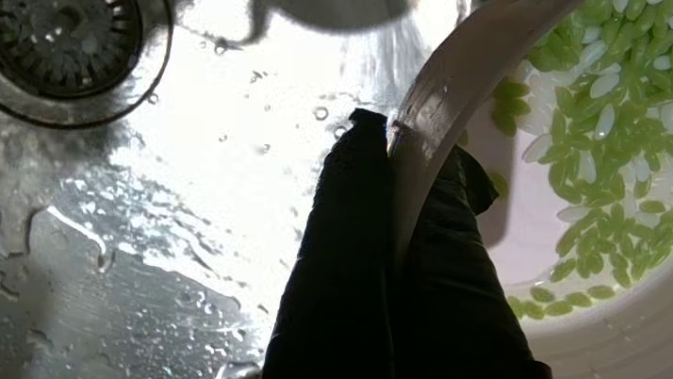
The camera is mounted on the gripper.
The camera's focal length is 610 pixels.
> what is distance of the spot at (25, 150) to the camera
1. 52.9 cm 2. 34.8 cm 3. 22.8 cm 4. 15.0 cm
2. 34.8 cm
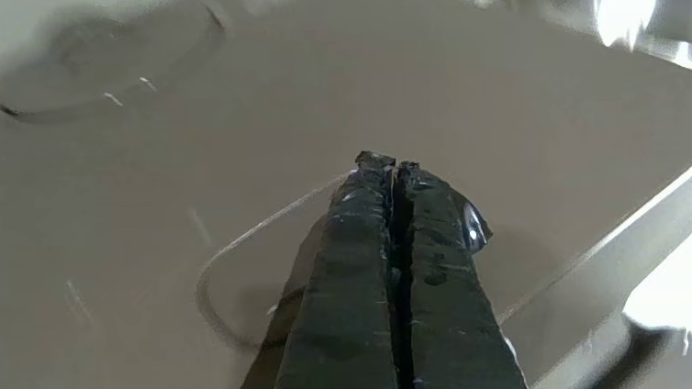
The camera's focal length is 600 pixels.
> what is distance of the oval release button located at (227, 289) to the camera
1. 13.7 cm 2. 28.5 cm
1. 13.7 cm
